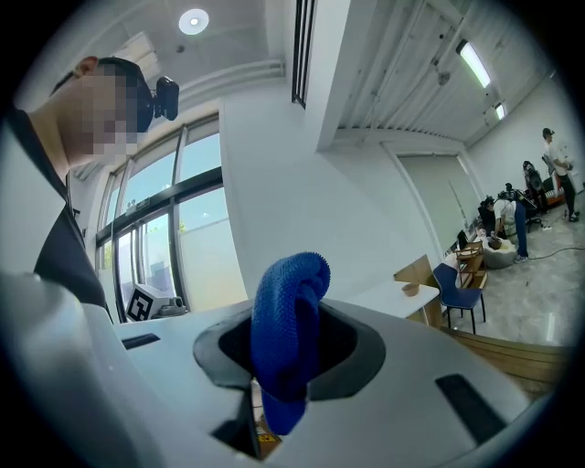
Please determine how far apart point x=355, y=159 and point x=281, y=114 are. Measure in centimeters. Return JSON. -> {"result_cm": 132}
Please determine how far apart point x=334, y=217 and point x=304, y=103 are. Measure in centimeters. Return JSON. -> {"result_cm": 181}
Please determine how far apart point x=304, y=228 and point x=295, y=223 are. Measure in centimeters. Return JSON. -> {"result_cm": 10}
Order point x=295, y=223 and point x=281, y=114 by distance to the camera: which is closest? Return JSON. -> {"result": "point x=295, y=223"}
